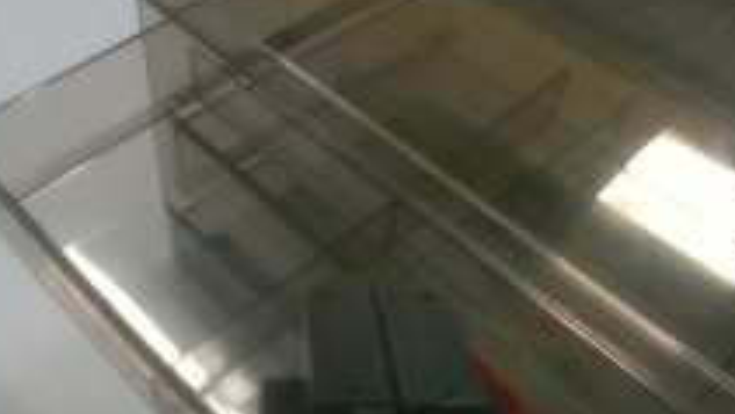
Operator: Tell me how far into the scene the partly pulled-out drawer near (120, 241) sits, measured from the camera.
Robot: 0.266 m
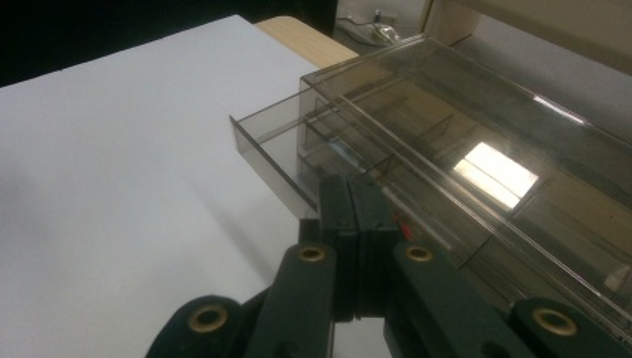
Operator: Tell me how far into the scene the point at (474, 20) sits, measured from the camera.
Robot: 1.771 m
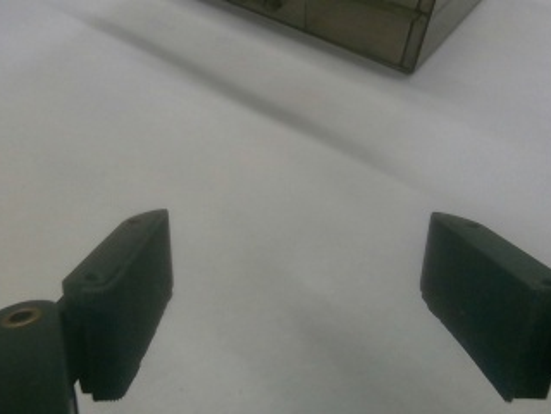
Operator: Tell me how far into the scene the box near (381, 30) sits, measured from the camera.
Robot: 0.232 m
